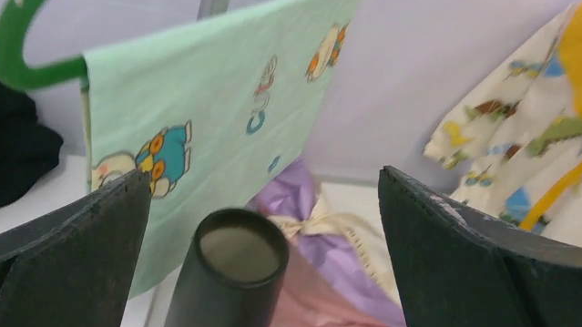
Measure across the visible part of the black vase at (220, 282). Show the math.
True size ≈ 7.2 cm
Endpoints: (181, 271), (277, 298)
Size in pixels = sqrt((277 - 181)^2 + (298 - 271)^2) = 100 px
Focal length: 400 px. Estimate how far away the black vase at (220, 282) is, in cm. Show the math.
Depth = focal length * true size / size in pixels = 400 * 7.2 / 100 = 28.8 cm
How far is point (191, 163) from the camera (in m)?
0.323
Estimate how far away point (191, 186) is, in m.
0.343
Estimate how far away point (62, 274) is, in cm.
8.4
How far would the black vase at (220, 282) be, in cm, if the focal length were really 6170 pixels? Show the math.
Depth = focal length * true size / size in pixels = 6170 * 7.2 / 100 = 444.2 cm
